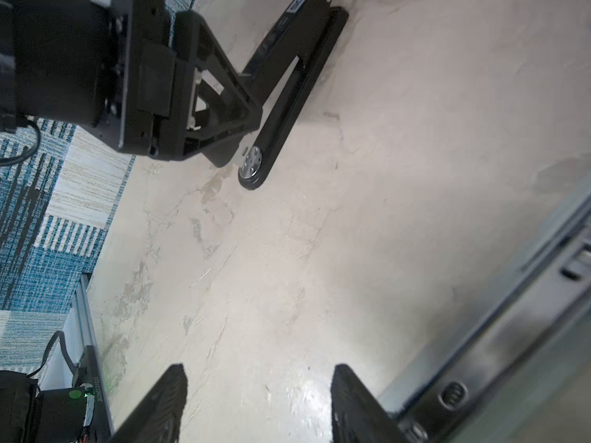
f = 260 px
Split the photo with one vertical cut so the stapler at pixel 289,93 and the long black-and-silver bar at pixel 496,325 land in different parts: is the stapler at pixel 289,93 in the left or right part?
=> left
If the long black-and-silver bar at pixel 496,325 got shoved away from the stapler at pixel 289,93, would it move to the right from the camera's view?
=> yes
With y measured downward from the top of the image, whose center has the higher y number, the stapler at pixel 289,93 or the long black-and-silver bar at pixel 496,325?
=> the long black-and-silver bar
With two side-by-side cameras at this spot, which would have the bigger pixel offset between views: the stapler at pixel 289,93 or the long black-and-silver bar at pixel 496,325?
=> the long black-and-silver bar
